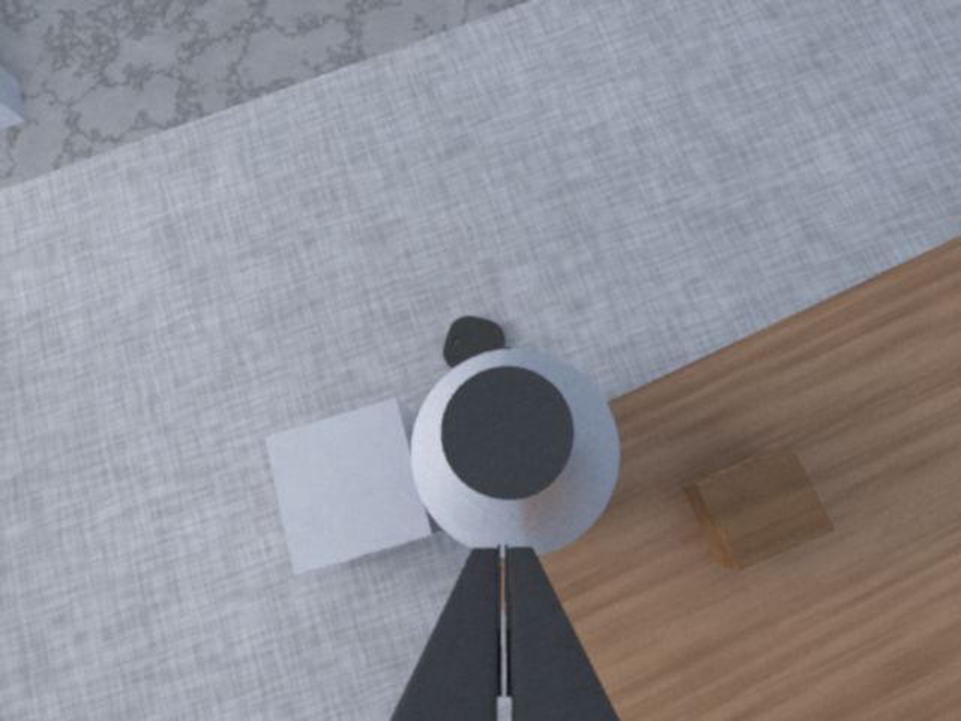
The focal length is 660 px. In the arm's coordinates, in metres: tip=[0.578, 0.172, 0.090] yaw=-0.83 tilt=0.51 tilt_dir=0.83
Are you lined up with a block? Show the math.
Block: at (757, 508)
Going straight down, the gripper lands at: (512, 556)
Gap right in the image ~ 0.094 m
Gap up in the image ~ 0.013 m
Image right, in the arm's axes = (cos(yaw), sin(yaw)) = (cos(-0.83), sin(-0.83)) = (0.675, -0.738)
Image up, in the arm's axes = (-sin(yaw), cos(yaw)) = (0.738, 0.675)
Move = gap right * image right + gap up * image up = 0.094 * (0.675, -0.738) + 0.013 * (0.738, 0.675) = (0.073, -0.061) m
New position = tip + move = (0.578, 0.172) + (0.073, -0.061) = (0.651, 0.111) m
Distance to move = sqrt(0.073**2 + (-0.061)**2) = 0.095 m
Lined up (within 0.02 m)? 0.095 >= 0.02, so no
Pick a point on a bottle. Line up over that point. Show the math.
Bottle: at (515, 451)
Going straight down, the gripper lands at: (512, 556)
Gap right in the image ~ 0.003 m
Gap up in the image ~ 0.026 m
Image right, in the arm's axes = (cos(yaw), sin(yaw)) = (cos(-0.83), sin(-0.83)) = (0.675, -0.738)
Image up, in the arm's axes = (-sin(yaw), cos(yaw)) = (0.738, 0.675)
Move = gap right * image right + gap up * image up = 0.003 * (0.675, -0.738) + 0.026 * (0.738, 0.675) = (0.021, 0.015) m
New position = tip + move = (0.578, 0.172) + (0.021, 0.015) = (0.599, 0.187) m
Distance to move = sqrt(0.021**2 + 0.015**2) = 0.026 m
Lined up already (within 0.02 m)? 0.026 >= 0.02, so no
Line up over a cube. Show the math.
Cube: at (349, 485)
Going straight down, the gripper lands at: (512, 556)
Gap right in the image ~ -0.064 m
Gap up in the image ~ 0.022 m
Image right, in the arm's axes = (cos(yaw), sin(yaw)) = (cos(-0.83), sin(-0.83)) = (0.675, -0.738)
Image up, in the arm's axes = (-sin(yaw), cos(yaw)) = (0.738, 0.675)
Move = gap right * image right + gap up * image up = -0.064 * (0.675, -0.738) + 0.022 * (0.738, 0.675) = (-0.027, 0.062) m
New position = tip + move = (0.578, 0.172) + (-0.027, 0.062) = (0.551, 0.234) m
Distance to move = sqrt((-0.027)**2 + 0.062**2) = 0.068 m
Lined up already (within 0.02 m)? 0.068 >= 0.02, so no
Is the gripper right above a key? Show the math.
Key: at (472, 340)
Going straight down, the gripper lands at: (512, 556)
Gap right in the image ~ -0.022 m
Gap up in the image ~ 0.090 m
Image right, in the arm's axes = (cos(yaw), sin(yaw)) = (cos(-0.83), sin(-0.83)) = (0.675, -0.738)
Image up, in the arm's axes = (-sin(yaw), cos(yaw)) = (0.738, 0.675)
Move = gap right * image right + gap up * image up = -0.022 * (0.675, -0.738) + 0.090 * (0.738, 0.675) = (0.052, 0.077) m
New position = tip + move = (0.578, 0.172) + (0.052, 0.077) = (0.630, 0.249) m
Distance to move = sqrt(0.052**2 + 0.077**2) = 0.093 m
Lined up (within 0.02 m)? 0.093 >= 0.02, so no
